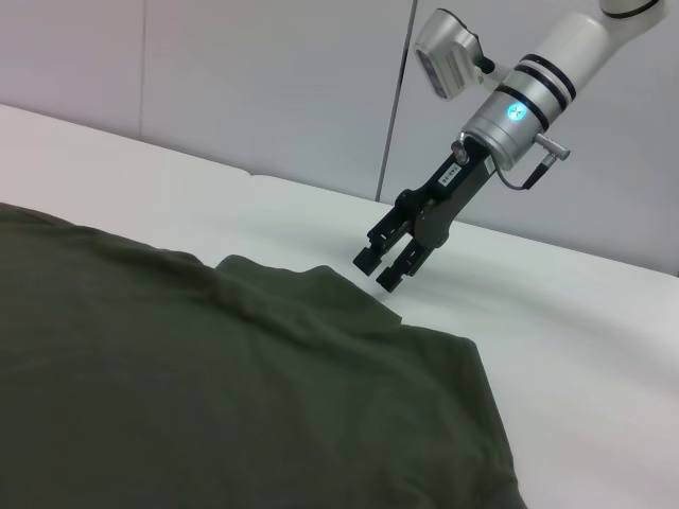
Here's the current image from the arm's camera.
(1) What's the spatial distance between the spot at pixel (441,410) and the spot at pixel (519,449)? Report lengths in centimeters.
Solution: 5.4 centimeters
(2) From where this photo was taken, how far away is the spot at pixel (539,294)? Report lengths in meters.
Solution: 0.666 meters
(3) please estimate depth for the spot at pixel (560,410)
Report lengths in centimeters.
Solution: 46.9 centimeters
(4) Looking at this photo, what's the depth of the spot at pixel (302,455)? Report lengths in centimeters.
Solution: 37.6 centimeters
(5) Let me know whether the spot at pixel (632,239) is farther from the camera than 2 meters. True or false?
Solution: False
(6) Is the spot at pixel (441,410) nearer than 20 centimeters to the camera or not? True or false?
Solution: False
